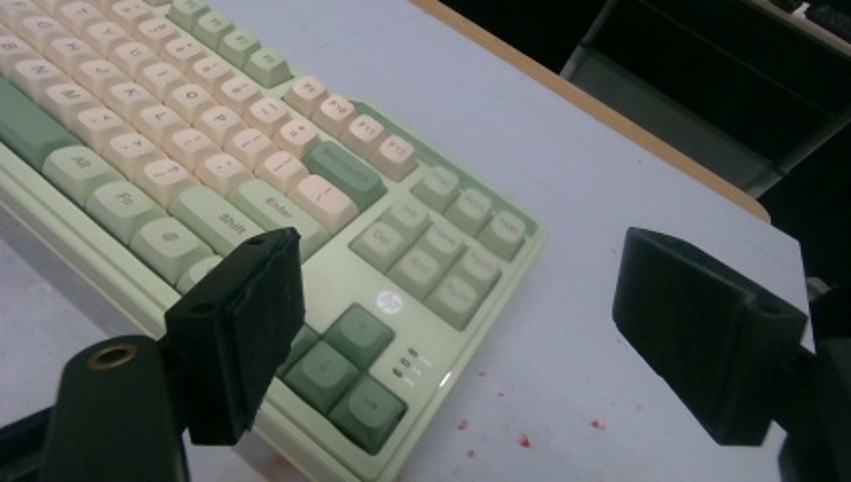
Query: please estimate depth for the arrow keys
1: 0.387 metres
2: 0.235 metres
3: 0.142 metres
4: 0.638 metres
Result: 3
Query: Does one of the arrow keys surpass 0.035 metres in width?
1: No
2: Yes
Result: 1
